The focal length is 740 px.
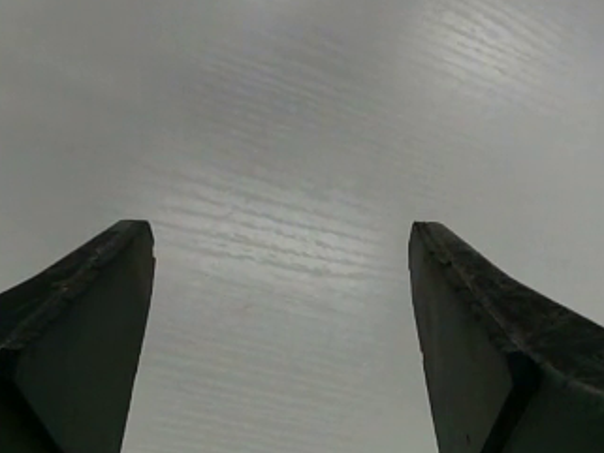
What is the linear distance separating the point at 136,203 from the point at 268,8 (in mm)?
76

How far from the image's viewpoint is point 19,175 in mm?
224

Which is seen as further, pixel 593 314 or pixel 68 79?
pixel 593 314

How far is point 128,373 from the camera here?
0.132 meters

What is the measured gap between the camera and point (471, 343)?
98mm

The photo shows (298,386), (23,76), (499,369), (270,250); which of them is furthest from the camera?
(298,386)

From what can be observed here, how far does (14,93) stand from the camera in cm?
21.4

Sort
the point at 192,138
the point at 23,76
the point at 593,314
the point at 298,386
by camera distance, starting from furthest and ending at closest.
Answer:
the point at 593,314, the point at 298,386, the point at 192,138, the point at 23,76

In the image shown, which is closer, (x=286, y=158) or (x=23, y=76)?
(x=23, y=76)

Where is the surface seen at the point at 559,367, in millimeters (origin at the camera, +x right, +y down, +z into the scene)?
(26, 14, 76)

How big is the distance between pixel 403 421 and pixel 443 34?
0.158 metres

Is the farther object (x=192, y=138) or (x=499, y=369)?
(x=192, y=138)

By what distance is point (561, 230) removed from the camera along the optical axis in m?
0.303

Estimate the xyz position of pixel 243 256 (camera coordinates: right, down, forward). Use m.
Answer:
(-0.020, 0.010, 0.259)

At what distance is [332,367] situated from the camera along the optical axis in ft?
0.946

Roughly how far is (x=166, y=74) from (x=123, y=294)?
0.116 m

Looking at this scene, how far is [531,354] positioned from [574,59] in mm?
224

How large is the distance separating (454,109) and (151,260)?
15.1 cm

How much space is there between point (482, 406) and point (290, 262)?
175mm

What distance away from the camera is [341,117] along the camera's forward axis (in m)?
0.252

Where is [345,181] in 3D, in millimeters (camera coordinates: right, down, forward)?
(15, -16, 261)

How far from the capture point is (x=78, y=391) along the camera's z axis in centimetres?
10.4

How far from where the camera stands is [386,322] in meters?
0.290
